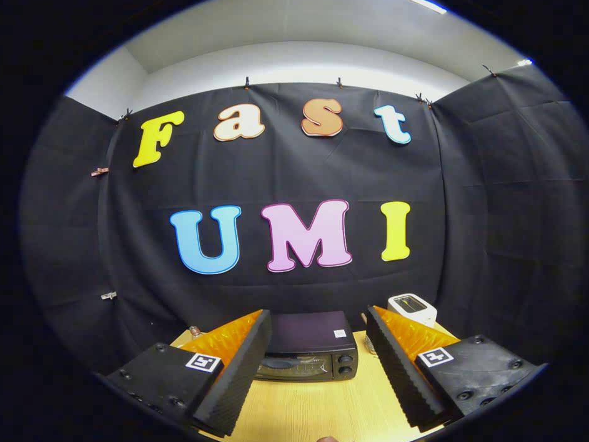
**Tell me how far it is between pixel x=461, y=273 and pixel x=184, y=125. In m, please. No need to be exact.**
Straight line: 1.81 metres.

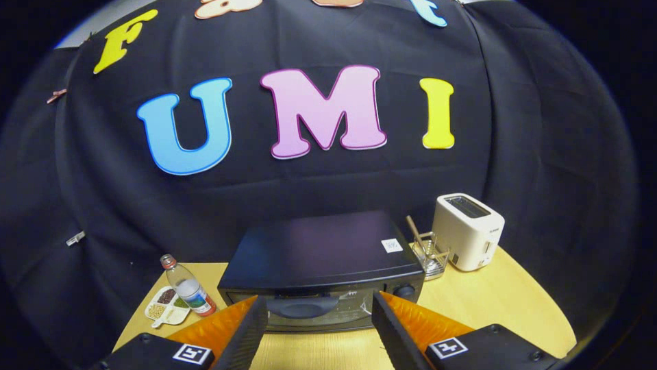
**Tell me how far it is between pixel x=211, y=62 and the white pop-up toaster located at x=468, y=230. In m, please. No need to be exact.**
Straight line: 0.92 metres.

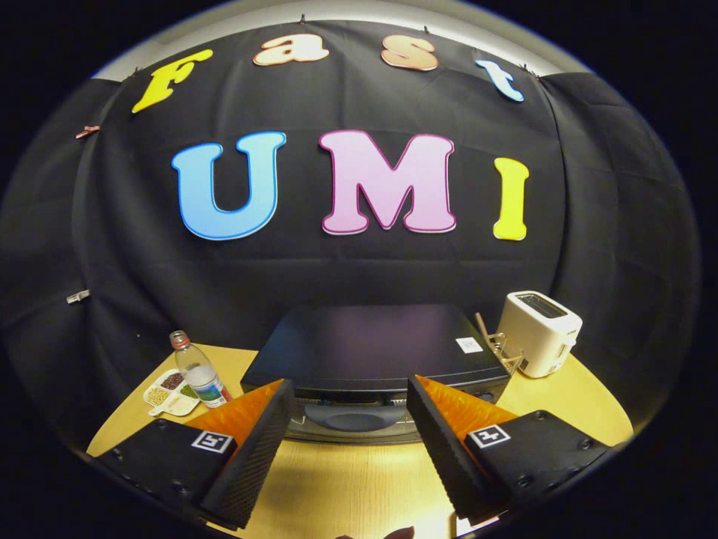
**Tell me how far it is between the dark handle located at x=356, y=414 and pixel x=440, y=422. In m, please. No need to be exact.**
Straight line: 0.15 metres.

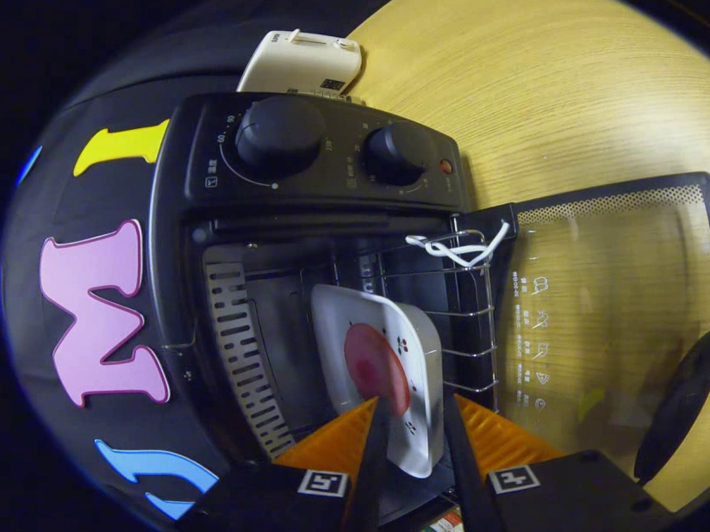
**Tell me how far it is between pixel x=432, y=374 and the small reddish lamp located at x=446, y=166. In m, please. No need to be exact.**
Straight line: 0.14 metres.

